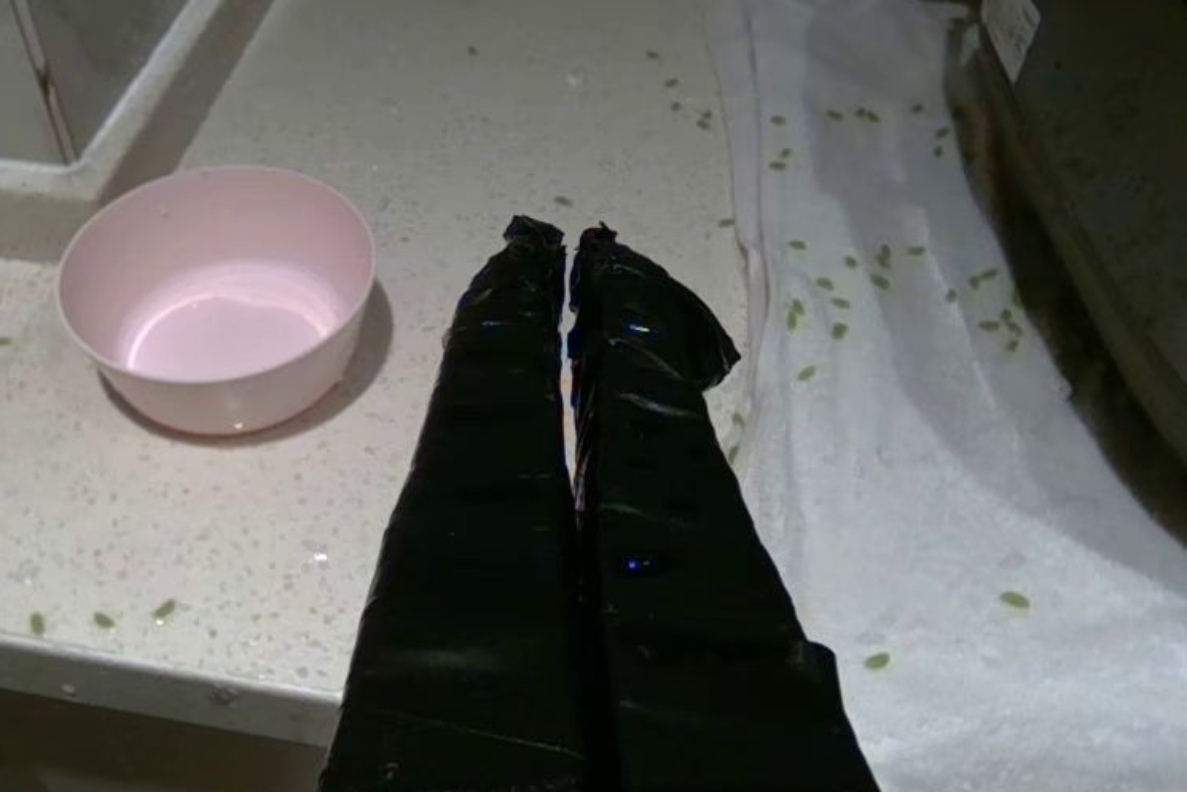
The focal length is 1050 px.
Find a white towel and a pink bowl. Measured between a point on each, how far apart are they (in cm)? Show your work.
White towel: at (1165, 708), depth ~ 31.8 cm
Pink bowl: at (217, 273), depth ~ 44.1 cm
Gap in the image plane ~ 34.9 cm
Depth gap = 44.1 - 31.8 = 12.3 cm
Straight-line distance = sqrt(gap in the image plane**2 + depth gap**2) = sqrt(34.9**2 + 12.3**2) = 37.0 cm
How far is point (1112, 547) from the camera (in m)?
0.36
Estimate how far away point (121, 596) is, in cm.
34.7
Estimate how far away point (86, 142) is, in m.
0.44
